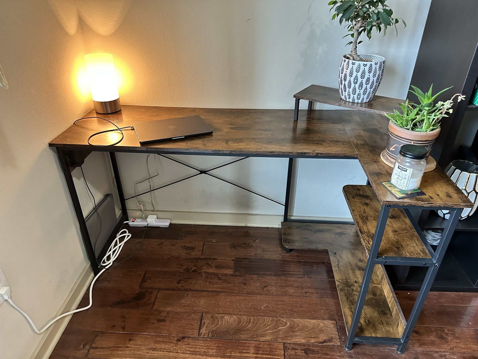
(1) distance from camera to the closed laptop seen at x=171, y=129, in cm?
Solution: 166.6
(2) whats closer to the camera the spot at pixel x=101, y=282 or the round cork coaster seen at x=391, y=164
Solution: round cork coaster seen at x=391, y=164
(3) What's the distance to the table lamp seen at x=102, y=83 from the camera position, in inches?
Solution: 69.9
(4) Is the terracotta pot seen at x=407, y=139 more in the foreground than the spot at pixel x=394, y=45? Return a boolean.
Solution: true
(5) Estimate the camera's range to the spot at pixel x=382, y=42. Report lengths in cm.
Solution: 175.4
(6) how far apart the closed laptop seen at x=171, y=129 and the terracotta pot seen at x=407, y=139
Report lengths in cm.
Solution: 86.6
